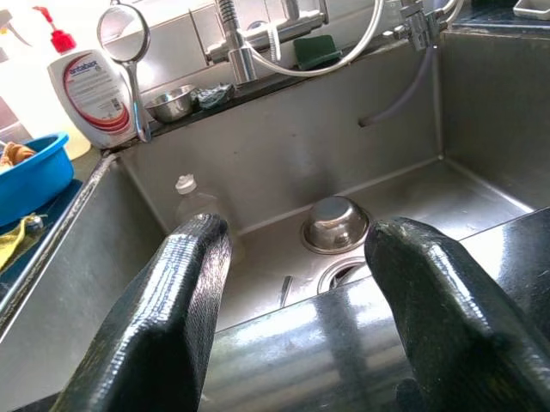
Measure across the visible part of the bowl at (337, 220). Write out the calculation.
Physical span ≈ 10.2 cm
Opposite edges: (322, 253), (348, 198)
Span in the image = √((348 - 322)² + (253 - 198)²) = 61 px
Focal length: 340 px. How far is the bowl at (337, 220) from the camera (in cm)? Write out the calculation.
Distance = focal length · physical span / span in the image = 340 · 10.2 / 61 = 56.9 cm
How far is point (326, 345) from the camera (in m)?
0.13
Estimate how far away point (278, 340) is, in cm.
14.1
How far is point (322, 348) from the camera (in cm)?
13.2
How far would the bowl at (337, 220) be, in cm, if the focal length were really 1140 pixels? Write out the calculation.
Distance = focal length · physical span / span in the image = 1140 · 10.2 / 61 = 190.6 cm
